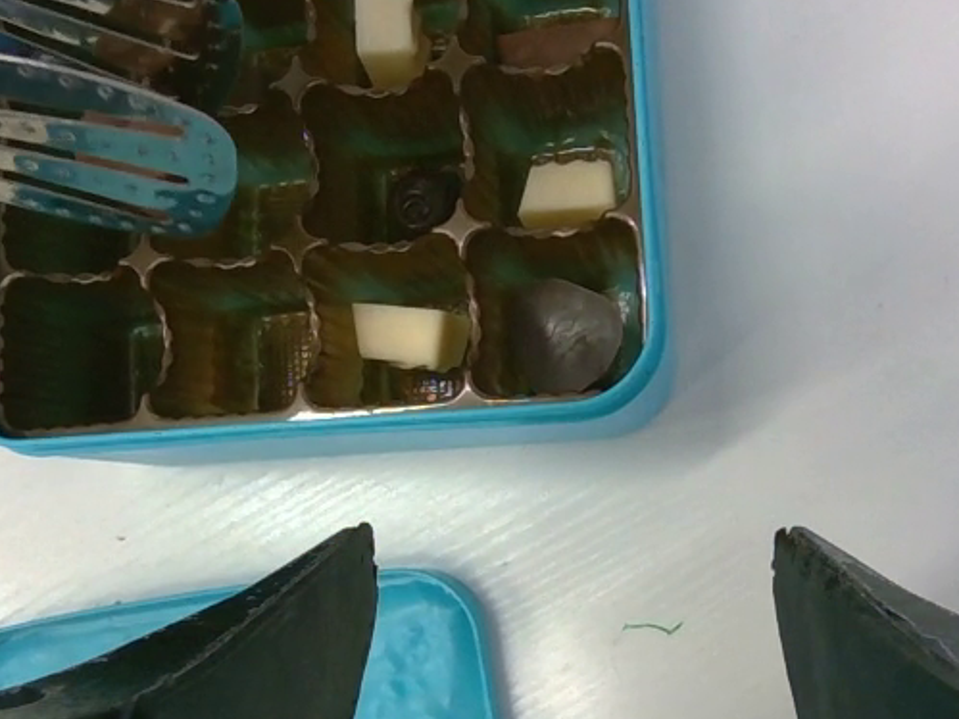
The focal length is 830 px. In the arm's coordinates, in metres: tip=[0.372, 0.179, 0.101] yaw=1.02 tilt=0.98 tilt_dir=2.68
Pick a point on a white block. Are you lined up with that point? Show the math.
White block: pixel (569, 193)
Where the gripper would land if lowered vertically: (614, 536)
Error right in the picture ≈ -0.009 m
Error up in the picture ≈ 0.092 m
Picture right, in the arm's axes = (cos(yaw), sin(yaw)) = (cos(1.02), sin(1.02)) = (0.523, 0.852)
Picture up, in the arm's axes = (-sin(yaw), cos(yaw)) = (-0.852, 0.523)
Move = error right · picture right + error up · picture up = -0.009 · (0.523, 0.852) + 0.092 · (-0.852, 0.523) = (-0.083, 0.040) m
Target = tip + move = (0.372, 0.179) + (-0.083, 0.040) = (0.289, 0.219) m
Length of the move = √((-0.083)² + 0.040²) = 0.092 m
Lined up (within 0.02 m)? 0.092 ≥ 0.02, so no
